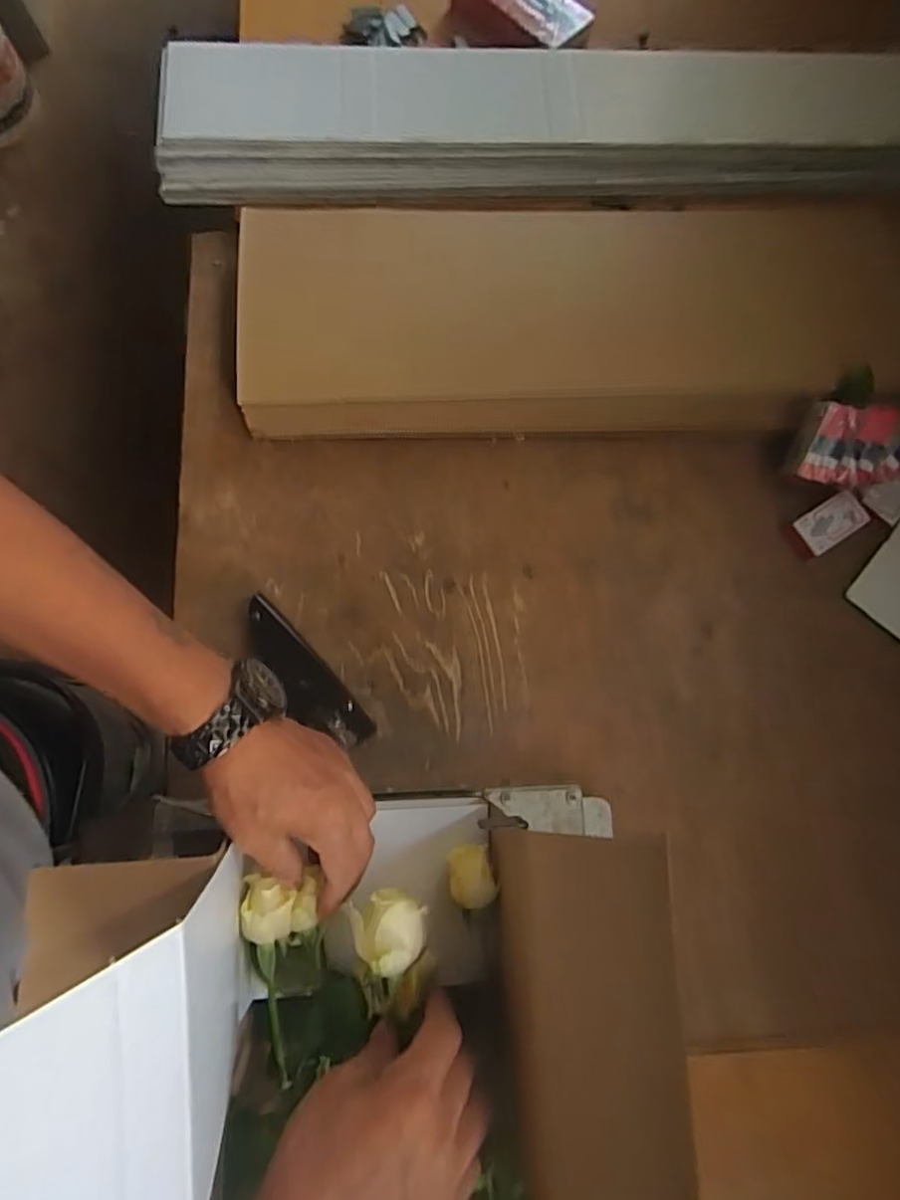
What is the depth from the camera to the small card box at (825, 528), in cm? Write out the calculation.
Edge pixels: (797, 547), (862, 503)
Physical size across the line of sight: about 7.5 cm
Size in pixels = sqrt((862 - 797)^2 + (547 - 503)^2) = 78 px
Focal length: about 600 px
Depth = focal length * physical size / size in pixels = 600 * 7.5 / 78 = 57.7 cm
